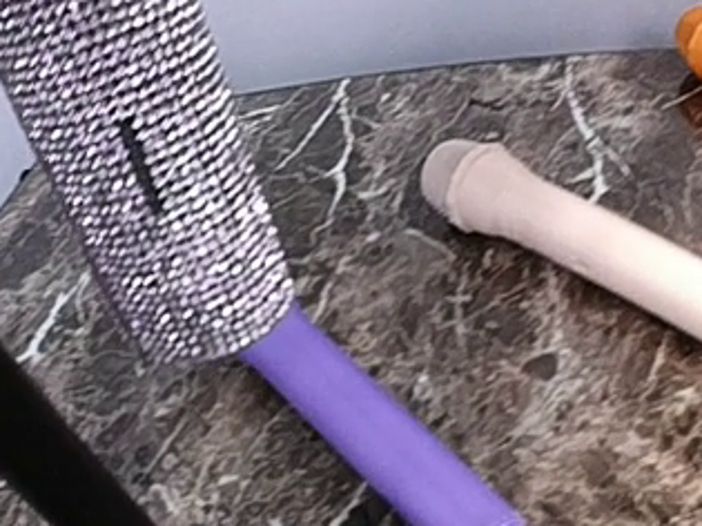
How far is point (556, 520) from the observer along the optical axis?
0.282m

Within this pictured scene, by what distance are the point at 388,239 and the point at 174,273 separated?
0.307 metres

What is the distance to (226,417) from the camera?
0.372m

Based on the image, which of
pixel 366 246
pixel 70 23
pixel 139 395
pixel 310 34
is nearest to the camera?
pixel 70 23

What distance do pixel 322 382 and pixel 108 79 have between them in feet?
0.742

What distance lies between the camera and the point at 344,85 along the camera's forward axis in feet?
1.942

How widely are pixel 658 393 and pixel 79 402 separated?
306 mm

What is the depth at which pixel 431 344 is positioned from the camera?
36.8cm

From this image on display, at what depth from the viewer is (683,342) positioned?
12.83 inches

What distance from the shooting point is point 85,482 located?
0.266 ft

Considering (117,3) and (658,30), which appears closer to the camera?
(117,3)

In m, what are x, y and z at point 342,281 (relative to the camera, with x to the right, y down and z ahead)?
(-0.005, 0.010, 0.420)

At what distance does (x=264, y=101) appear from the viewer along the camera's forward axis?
2.015 feet

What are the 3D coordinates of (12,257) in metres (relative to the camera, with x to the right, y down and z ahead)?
(-0.262, -0.009, 0.555)

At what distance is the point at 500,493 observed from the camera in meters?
0.298

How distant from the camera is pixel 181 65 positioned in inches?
4.81

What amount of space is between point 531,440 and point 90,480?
259mm

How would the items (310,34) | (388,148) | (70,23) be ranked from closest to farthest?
(70,23), (388,148), (310,34)

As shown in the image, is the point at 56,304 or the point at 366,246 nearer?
the point at 366,246

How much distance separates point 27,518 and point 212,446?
109mm

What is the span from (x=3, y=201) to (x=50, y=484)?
25.90 inches

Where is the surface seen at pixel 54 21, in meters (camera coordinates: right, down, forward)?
(-0.045, -0.038, 0.108)

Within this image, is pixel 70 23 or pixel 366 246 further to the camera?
pixel 366 246
